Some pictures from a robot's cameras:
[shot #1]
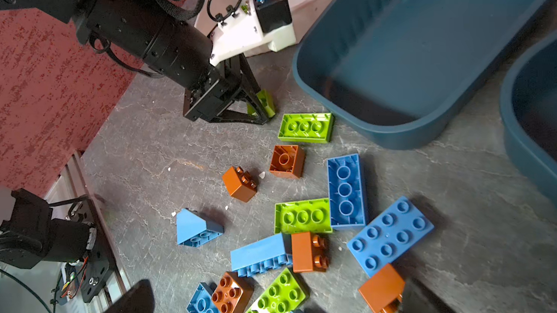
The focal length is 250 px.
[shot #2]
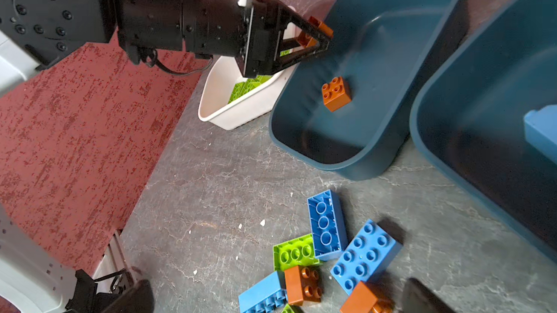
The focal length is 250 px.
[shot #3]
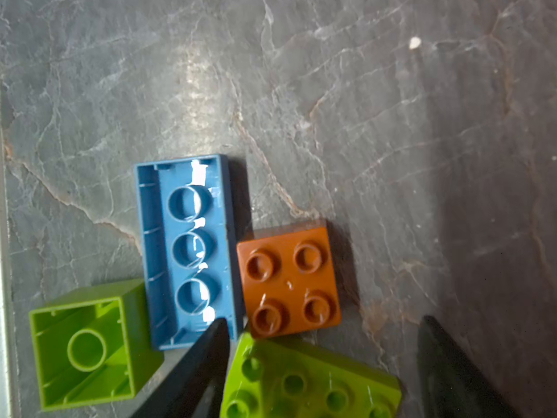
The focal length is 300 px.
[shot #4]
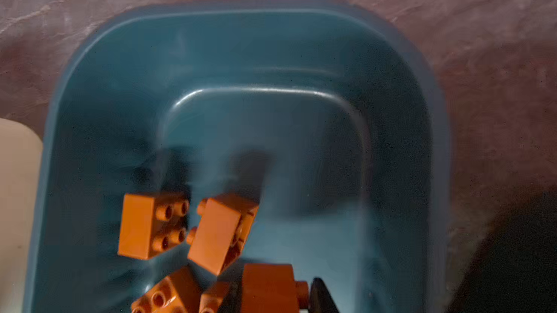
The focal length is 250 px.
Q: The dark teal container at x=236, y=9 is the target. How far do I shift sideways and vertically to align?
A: Jog 0.012 meters left and 0.089 meters up.
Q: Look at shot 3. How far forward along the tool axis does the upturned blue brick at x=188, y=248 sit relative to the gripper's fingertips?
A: 0.027 meters from the fingertips.
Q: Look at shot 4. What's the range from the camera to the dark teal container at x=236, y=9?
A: It's 0.099 meters away.
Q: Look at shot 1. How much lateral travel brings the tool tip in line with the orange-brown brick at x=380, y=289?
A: Roughly 0.082 meters right.
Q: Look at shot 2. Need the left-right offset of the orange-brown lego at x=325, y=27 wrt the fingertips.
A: Probably 0.062 meters right.
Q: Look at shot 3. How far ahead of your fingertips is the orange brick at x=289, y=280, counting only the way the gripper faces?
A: About 0.014 meters along the axis.
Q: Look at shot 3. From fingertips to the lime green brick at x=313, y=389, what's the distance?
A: roughly 0.031 meters
